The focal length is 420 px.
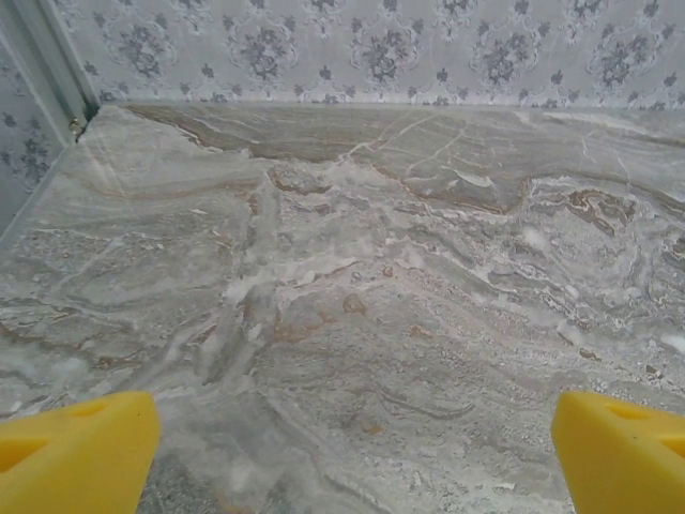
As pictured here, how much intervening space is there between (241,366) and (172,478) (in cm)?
6.1

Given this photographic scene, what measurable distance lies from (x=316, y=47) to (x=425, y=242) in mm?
223

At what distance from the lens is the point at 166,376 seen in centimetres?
22.8

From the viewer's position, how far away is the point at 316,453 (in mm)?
204

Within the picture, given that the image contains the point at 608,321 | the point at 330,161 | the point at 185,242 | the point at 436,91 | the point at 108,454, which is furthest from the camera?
the point at 436,91

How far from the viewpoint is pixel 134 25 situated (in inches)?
14.59

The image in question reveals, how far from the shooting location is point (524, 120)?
1.293 feet

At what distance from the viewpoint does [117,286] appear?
265 mm

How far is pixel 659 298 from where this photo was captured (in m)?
0.267

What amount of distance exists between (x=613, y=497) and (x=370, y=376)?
0.163 m

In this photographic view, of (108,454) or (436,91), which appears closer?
(108,454)

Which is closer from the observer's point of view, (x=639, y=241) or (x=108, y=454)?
(x=108, y=454)

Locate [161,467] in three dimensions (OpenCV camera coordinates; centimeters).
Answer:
(-8.9, 10.0, 19.9)

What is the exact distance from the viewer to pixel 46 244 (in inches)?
11.28

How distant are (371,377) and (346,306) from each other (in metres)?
0.048

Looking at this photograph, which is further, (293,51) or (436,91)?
(436,91)

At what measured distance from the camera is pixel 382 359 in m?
0.237

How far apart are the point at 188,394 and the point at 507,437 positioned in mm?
166

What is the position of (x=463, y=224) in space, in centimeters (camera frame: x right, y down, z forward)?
(8.5, -2.4, 30.6)

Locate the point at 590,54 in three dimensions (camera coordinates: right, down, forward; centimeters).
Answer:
(23.2, -19.4, 39.7)

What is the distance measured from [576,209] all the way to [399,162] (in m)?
0.141

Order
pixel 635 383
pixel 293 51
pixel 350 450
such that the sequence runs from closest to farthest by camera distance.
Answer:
pixel 350 450
pixel 635 383
pixel 293 51

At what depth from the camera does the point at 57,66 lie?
379 mm
